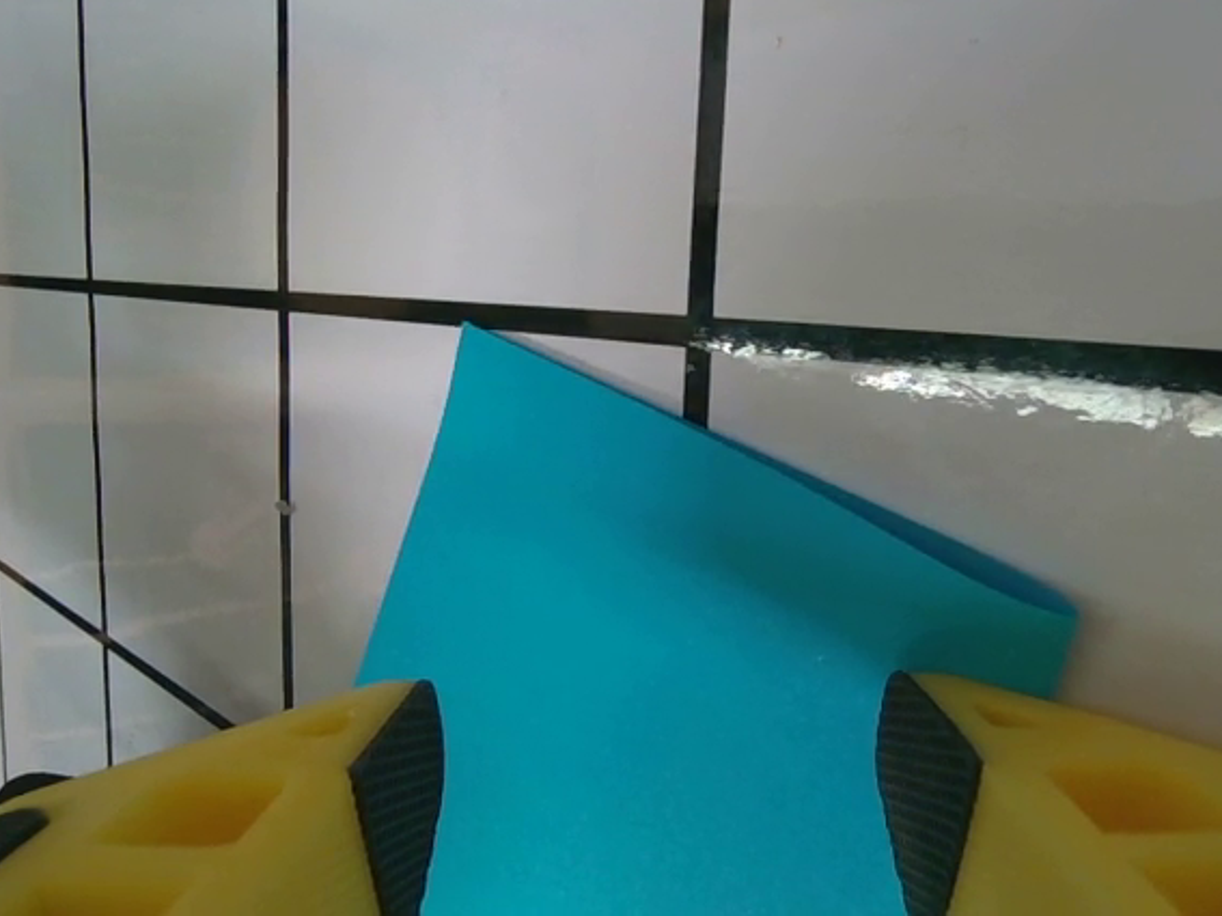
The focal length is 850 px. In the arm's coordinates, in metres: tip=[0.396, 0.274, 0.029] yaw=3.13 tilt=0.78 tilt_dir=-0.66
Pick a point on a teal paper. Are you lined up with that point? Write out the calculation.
Teal paper: pixel (656, 626)
Going straight down, the gripper lands at: (739, 682)
Error right in the picture ≈ -0.013 m
Error up in the picture ≈ 0.006 m
Picture right, in the arm's axes = (cos(yaw), sin(yaw)) = (cos(3.13), sin(3.13)) = (-1.000, 0.012)
Picture up, in the arm's axes = (-sin(yaw), cos(yaw)) = (-0.012, -1.000)
Move = error right * picture right + error up * picture up = -0.013 * (-1.000, 0.012) + 0.006 * (-0.012, -1.000) = (0.013, -0.006) m
Target = tip + move = (0.396, 0.274) + (0.013, -0.006) = (0.409, 0.268) m
Length of the move = sqrt(0.013^2 + (-0.006)^2) = 0.014 m
Lined up (within 0.02 m)? 0.014 < 0.02, so yes
